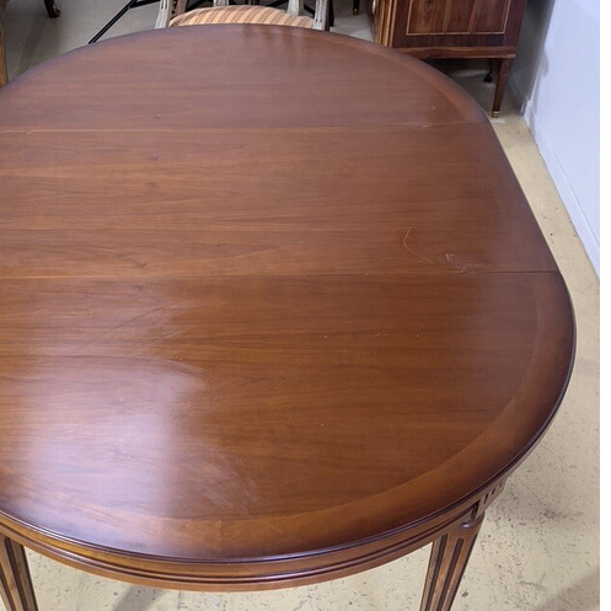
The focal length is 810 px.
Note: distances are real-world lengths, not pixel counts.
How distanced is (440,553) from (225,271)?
1.58 ft

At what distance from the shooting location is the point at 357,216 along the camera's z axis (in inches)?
49.5

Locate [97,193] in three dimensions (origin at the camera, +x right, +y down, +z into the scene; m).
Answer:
(-0.33, -0.18, 1.27)

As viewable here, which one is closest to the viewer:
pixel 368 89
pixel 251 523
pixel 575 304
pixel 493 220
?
pixel 251 523

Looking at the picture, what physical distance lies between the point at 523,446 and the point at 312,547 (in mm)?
281

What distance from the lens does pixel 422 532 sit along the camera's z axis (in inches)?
35.3

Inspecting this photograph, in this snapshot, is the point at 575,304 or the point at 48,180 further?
the point at 575,304

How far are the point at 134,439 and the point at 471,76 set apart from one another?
95.8 inches

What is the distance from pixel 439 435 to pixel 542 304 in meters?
0.29

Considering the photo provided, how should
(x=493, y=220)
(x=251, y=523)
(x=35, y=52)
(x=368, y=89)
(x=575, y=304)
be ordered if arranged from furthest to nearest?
(x=35, y=52) > (x=575, y=304) > (x=368, y=89) > (x=493, y=220) > (x=251, y=523)

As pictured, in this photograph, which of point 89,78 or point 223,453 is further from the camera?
point 89,78

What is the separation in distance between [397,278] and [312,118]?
0.46 m

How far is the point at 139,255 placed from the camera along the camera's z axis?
45.9 inches

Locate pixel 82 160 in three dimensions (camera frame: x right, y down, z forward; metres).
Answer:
(-0.38, -0.25, 1.35)

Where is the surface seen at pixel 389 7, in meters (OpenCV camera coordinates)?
(0.25, -0.91, 2.53)

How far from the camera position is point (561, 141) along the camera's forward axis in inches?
96.9

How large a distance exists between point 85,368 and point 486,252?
60 cm

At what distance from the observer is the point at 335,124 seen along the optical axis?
1465 millimetres

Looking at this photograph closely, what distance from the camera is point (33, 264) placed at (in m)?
1.14

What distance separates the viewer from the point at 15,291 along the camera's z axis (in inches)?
43.0

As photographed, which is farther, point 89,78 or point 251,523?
point 89,78

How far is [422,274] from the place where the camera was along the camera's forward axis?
1157 millimetres

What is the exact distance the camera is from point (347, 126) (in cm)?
146
